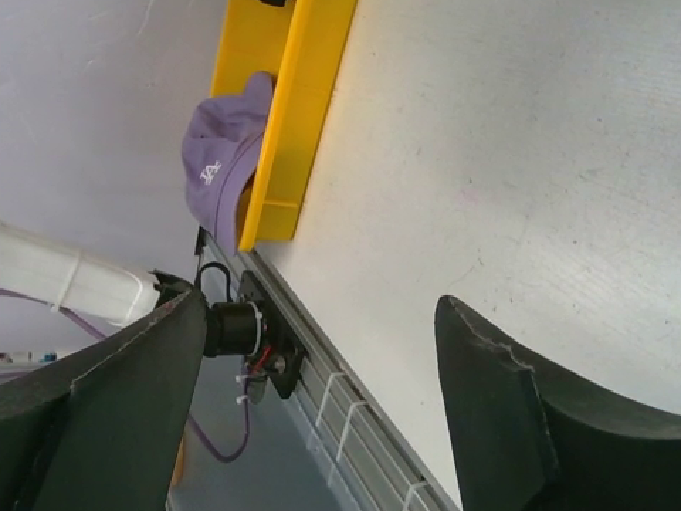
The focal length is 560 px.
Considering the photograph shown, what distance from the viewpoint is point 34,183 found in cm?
79.7

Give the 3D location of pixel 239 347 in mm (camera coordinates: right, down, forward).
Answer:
(-117, 105, 645)

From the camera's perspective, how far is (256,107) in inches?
26.86

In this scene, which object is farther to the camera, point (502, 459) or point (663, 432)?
point (502, 459)

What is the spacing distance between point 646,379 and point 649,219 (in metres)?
0.078

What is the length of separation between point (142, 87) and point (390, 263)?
0.539 metres

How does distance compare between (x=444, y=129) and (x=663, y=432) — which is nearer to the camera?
(x=663, y=432)

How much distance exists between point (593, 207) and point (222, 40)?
22.38 inches

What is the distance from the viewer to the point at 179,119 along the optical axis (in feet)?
2.784

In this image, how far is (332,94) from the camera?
22.43 inches

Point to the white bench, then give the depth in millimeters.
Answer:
(569, 178), 313 millimeters

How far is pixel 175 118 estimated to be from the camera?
844 millimetres

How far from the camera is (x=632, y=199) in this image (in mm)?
279

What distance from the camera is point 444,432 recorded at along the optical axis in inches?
15.42

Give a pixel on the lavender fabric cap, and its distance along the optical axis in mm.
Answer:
(222, 155), 650 mm

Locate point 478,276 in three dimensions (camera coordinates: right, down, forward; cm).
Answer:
(9.2, 1.4, 37.1)

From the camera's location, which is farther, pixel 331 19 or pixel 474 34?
pixel 331 19

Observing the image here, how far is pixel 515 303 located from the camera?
34.3 centimetres

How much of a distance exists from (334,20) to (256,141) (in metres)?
0.169
